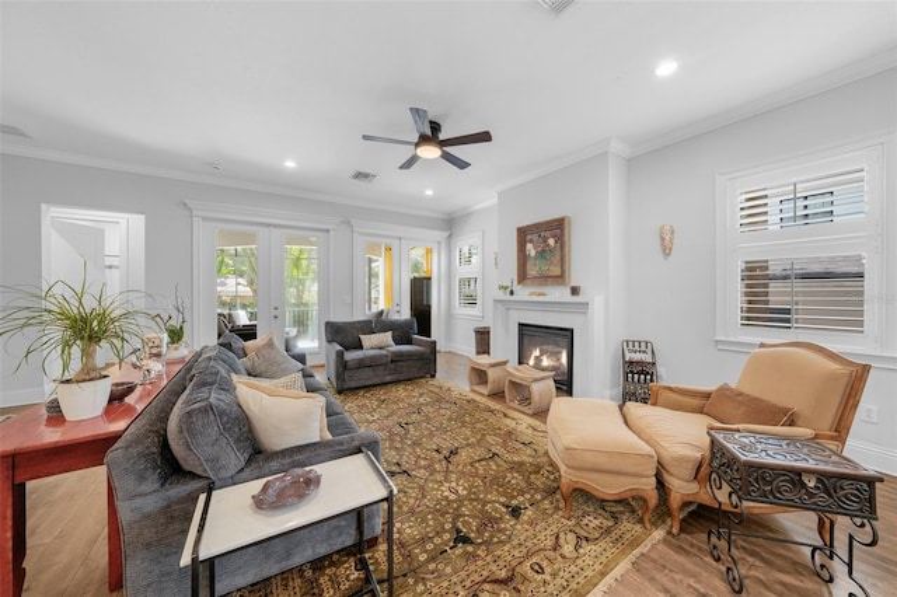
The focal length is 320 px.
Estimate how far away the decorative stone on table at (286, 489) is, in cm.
119.5
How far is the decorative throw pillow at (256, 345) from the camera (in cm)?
311.9
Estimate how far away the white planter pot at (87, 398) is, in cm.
140.1
